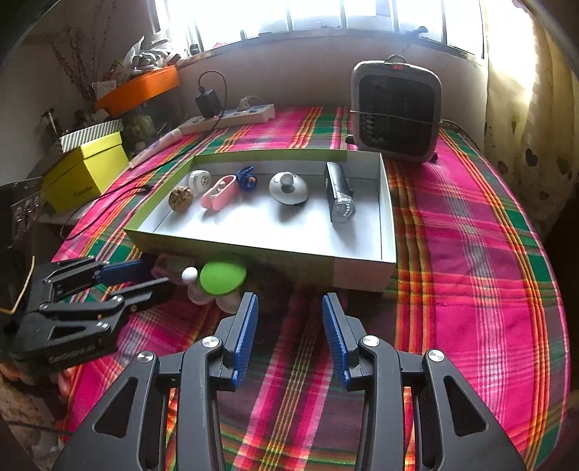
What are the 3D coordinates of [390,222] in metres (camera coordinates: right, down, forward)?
(0.074, -0.015, 0.149)

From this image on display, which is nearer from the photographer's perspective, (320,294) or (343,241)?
(320,294)

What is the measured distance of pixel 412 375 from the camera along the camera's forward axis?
6.1 cm

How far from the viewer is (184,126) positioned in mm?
471

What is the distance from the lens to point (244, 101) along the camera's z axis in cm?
44.4

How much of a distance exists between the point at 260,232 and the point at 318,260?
83mm

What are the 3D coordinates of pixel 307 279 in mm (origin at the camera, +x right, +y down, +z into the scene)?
(14, 25, 153)

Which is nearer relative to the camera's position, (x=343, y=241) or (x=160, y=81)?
(x=343, y=241)

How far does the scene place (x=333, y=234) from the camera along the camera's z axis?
0.617ft

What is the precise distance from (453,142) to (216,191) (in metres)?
0.430

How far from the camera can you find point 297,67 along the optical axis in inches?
17.70

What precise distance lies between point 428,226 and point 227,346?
0.195 m

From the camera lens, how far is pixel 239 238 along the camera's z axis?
20.0cm

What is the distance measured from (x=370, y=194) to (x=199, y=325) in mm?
199

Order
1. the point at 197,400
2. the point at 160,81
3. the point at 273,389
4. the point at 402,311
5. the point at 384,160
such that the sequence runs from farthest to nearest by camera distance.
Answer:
the point at 160,81
the point at 384,160
the point at 402,311
the point at 273,389
the point at 197,400

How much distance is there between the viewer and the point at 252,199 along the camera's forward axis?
236 mm

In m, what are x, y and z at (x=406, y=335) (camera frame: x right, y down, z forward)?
(0.078, 0.061, 0.123)

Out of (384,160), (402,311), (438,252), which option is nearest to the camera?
(402,311)

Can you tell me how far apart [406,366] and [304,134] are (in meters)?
0.366

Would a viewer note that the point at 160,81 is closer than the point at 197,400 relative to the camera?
No

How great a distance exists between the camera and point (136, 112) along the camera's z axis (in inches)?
17.16

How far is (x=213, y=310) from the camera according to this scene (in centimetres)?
15.6

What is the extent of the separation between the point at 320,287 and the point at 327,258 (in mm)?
35
